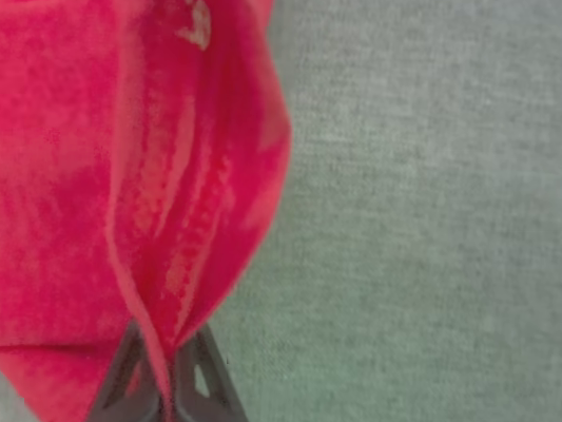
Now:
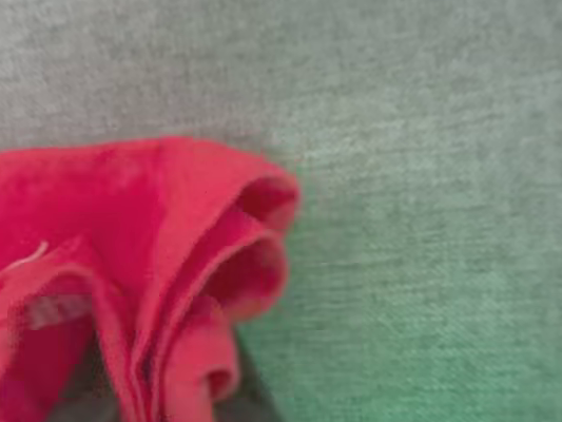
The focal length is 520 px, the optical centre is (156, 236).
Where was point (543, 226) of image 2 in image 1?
[443, 140]
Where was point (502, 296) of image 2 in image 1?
[409, 182]
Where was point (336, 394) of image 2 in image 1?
[287, 230]
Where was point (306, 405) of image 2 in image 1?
[264, 235]
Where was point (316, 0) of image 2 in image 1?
out of view
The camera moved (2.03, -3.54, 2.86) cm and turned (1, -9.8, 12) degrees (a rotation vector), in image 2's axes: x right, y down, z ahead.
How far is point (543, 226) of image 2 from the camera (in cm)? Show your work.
Match in image 1: (443, 140)
Lens distortion: too large to triangulate
Depth by eye ≈ 8.3 cm
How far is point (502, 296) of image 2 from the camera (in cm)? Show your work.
Match in image 1: (409, 182)
Lens distortion: small
With the camera's turn undone = (409, 182) rotated by (-1, 9.8, -12) degrees = (510, 119)
Parallax in y = 119 - 296 = -177 px
Pixels from centre = 119 - 236 = -117 px
Depth = (focal length × move down - pixels from centre × move ahead) / parallax = (520 × (-3.54) - (-117) × 2.86) / (-177) = (-1840.8 - (-334.62)) / (-177) = -1506.18 / (-177) = 8.5 cm
